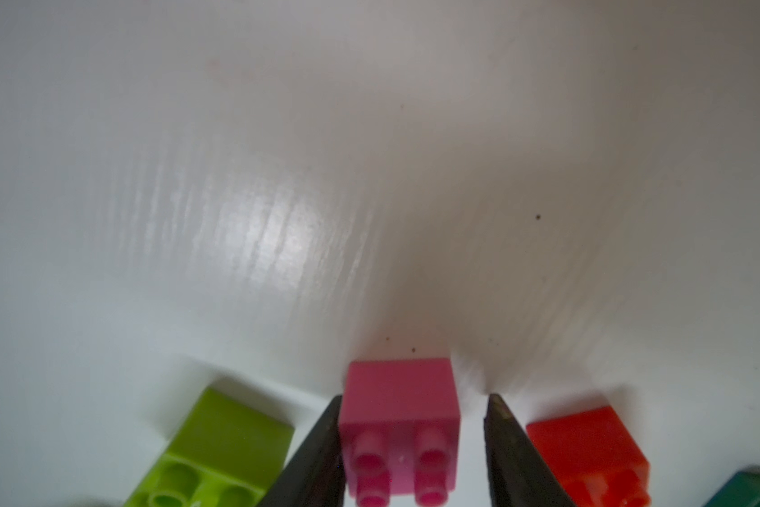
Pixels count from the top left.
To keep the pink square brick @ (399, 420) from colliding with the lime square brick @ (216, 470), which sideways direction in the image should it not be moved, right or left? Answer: left
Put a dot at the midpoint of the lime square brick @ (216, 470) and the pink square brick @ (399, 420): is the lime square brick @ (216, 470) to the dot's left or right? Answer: left
